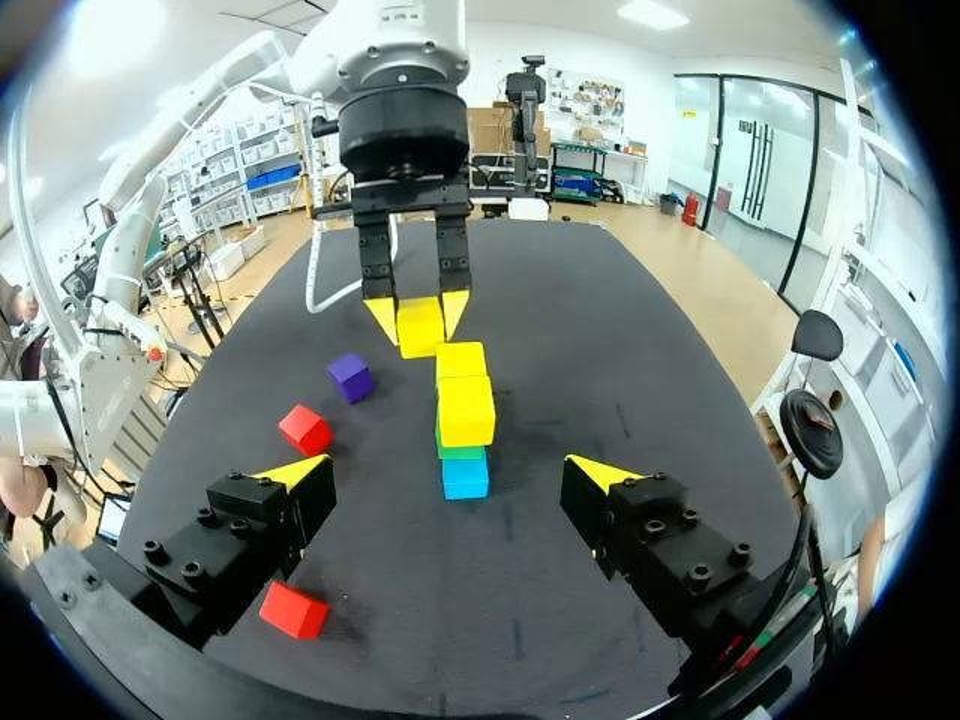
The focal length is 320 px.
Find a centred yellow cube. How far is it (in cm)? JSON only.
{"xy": [468, 416], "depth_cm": 16.7}
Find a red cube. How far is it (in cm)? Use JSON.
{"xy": [305, 428], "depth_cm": 22.9}
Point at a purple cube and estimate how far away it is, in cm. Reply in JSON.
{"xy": [351, 374], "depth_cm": 27.4}
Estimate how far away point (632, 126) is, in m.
3.033
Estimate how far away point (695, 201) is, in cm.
297.1
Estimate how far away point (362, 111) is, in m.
0.111
